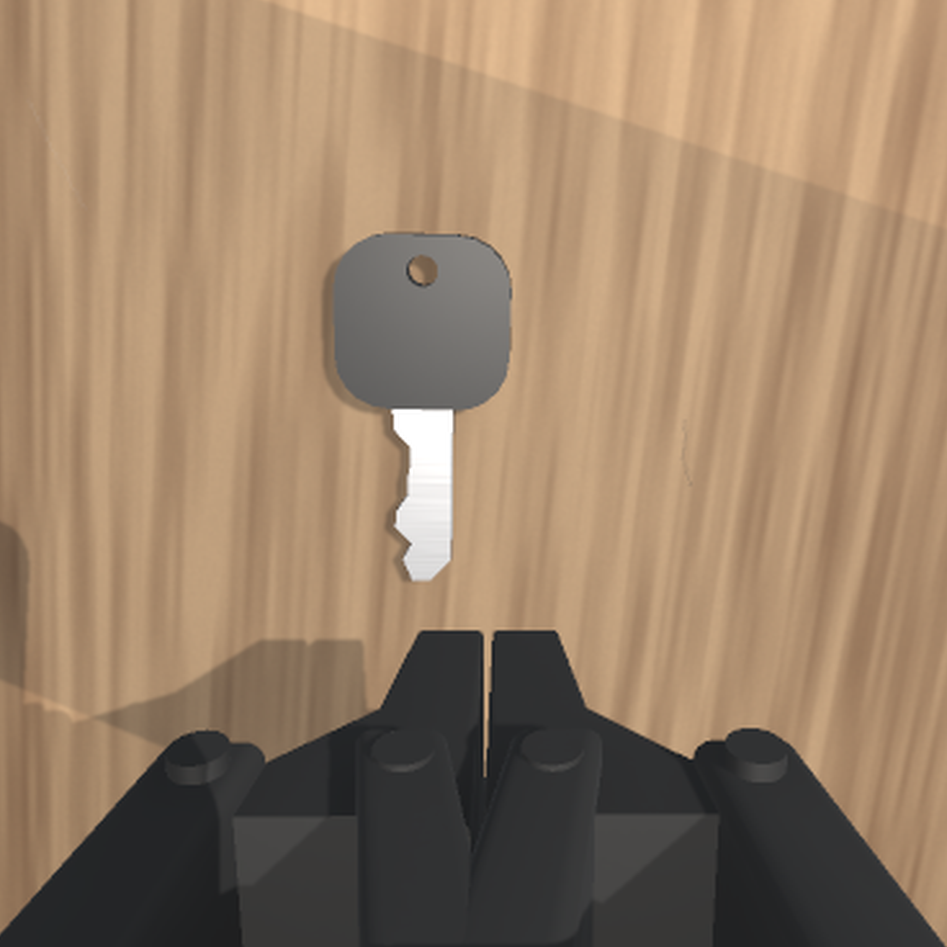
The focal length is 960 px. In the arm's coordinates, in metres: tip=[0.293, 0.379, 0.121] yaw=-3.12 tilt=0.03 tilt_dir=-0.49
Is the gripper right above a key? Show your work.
Key: pixel (423, 361)
Spot straight below the gripper: (502, 581)
Gap right in the picture ≈ -0.010 m
Gap up in the picture ≈ 0.031 m
Picture right, in the arm's axes = (cos(yaw), sin(yaw)) = (cos(-3.12), sin(-3.12)) = (-1.000, -0.022)
Picture up, in the arm's axes = (-sin(yaw), cos(yaw)) = (0.022, -1.000)
Move = gap right × picture right + gap up × picture up = -0.010 × (-1.000, -0.022) + 0.031 × (0.022, -1.000) = (0.011, -0.031) m
Target = tip + move = (0.293, 0.379) + (0.011, -0.031) = (0.304, 0.348) m
Length of the move = √(0.011² + (-0.031)²) = 0.033 m
Lined up (within 0.02 m)? 0.033 ≥ 0.02, so no
